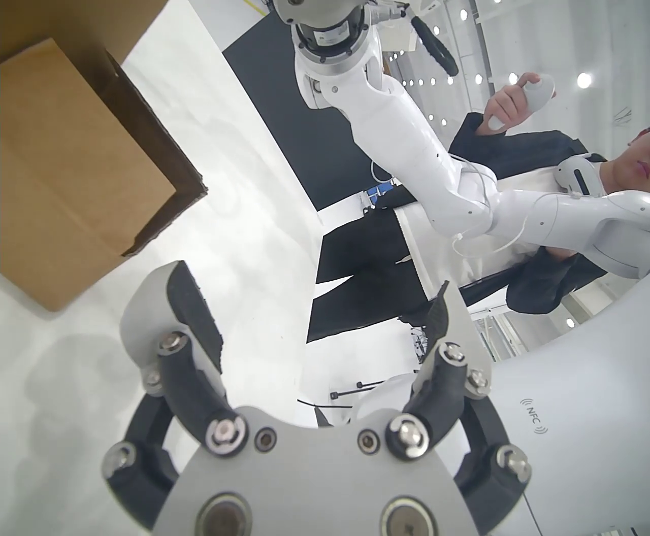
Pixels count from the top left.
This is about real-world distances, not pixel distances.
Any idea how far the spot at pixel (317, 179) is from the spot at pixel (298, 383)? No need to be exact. Somewhere around 100 cm.
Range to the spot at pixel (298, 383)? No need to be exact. Around 31 cm.
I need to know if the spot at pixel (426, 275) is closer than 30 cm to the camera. no
